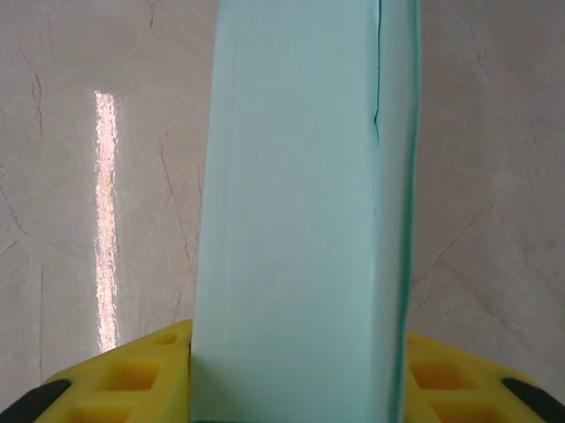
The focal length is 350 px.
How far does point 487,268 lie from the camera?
6.95 inches

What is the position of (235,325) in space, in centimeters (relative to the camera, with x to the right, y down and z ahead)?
(-0.8, 2.2, 6.8)

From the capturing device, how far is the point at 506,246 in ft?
0.584

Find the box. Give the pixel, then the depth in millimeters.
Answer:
[300, 221], 69 millimeters

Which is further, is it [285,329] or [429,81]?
[429,81]

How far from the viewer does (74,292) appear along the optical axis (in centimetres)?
17.1

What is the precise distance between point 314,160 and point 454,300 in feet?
0.471

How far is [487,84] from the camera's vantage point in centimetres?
18.7

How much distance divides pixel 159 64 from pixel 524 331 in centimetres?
23.5

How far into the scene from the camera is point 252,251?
6.9 cm

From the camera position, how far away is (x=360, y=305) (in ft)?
0.214

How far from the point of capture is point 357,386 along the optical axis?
0.064 m

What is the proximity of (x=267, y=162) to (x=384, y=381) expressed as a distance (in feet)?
0.154

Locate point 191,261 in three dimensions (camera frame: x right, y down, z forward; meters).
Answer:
(-0.044, 0.024, 0.174)

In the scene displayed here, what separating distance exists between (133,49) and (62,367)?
167 mm

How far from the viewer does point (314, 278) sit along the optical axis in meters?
0.067

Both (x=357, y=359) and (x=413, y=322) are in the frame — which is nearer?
(x=357, y=359)
